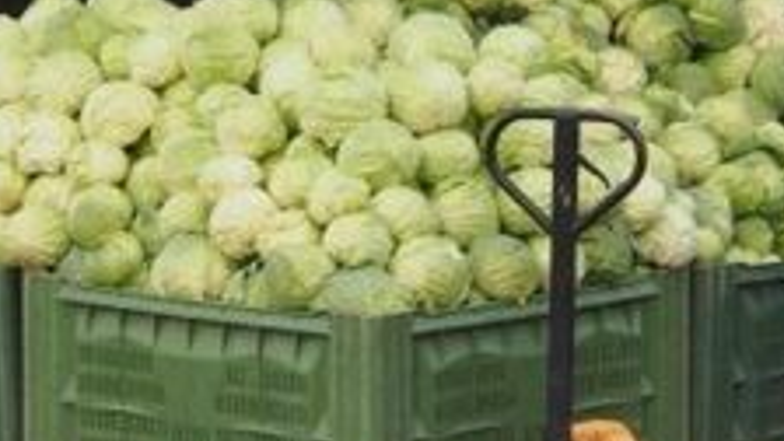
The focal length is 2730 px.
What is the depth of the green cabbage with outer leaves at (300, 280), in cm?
628.9
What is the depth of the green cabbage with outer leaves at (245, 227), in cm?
647.7
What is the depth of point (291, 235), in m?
6.43
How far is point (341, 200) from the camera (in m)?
6.43
